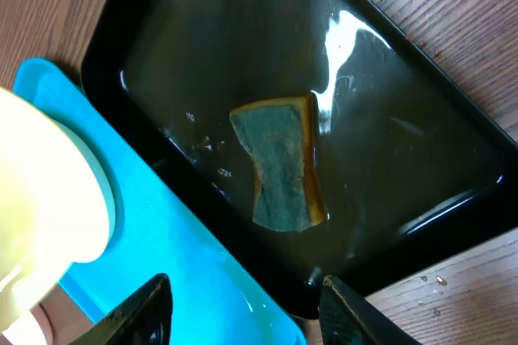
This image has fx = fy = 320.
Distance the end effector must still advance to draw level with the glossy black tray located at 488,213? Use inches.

around 3 in

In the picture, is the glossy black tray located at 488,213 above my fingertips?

yes

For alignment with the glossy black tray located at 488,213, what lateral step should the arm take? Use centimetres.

right 14 cm

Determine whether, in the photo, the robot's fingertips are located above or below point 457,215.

below

